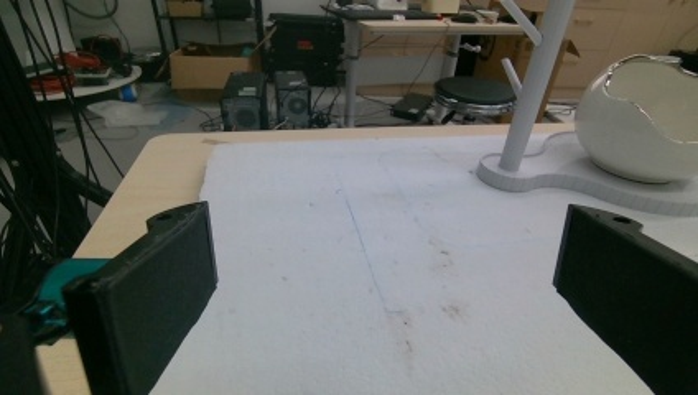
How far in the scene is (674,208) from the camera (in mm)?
332

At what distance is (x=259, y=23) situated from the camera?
2.709 m

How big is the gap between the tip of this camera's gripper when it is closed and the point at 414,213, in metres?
0.213

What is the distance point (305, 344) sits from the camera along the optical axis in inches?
8.11

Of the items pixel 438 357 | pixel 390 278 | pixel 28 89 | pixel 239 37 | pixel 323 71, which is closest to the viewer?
pixel 438 357

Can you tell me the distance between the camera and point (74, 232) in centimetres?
110.8

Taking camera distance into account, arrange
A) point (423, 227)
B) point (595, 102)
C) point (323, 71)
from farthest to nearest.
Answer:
1. point (323, 71)
2. point (595, 102)
3. point (423, 227)

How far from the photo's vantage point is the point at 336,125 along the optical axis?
2.081 metres

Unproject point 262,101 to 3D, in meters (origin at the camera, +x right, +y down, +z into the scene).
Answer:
(-0.379, -0.422, 1.562)

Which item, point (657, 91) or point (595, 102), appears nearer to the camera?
point (595, 102)

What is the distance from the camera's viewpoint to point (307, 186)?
351mm

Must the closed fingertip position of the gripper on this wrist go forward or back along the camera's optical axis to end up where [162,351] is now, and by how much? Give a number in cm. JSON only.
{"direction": "back", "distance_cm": 4.9}

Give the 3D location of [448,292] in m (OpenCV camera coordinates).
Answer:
(0.068, 0.065, 0.244)

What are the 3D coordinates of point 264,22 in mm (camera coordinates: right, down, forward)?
(-665, -1373, 2783)

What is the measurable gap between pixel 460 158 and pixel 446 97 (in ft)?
3.162

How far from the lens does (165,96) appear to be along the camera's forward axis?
257.8 cm

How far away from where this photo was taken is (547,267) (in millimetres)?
268

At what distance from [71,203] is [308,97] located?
1063 millimetres

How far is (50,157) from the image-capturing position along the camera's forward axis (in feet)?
3.282

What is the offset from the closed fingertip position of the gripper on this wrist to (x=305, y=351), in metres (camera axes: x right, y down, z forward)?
(-0.034, 0.080, 0.088)

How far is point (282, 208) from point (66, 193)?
3.514ft

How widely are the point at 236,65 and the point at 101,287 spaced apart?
2.617 metres

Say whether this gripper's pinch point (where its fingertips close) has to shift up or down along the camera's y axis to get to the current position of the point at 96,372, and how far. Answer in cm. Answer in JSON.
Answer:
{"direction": "down", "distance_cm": 1.9}

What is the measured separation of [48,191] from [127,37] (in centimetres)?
234.0

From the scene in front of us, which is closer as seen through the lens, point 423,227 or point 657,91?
point 423,227

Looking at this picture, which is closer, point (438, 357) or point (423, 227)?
point (438, 357)

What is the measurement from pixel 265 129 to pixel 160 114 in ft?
3.483
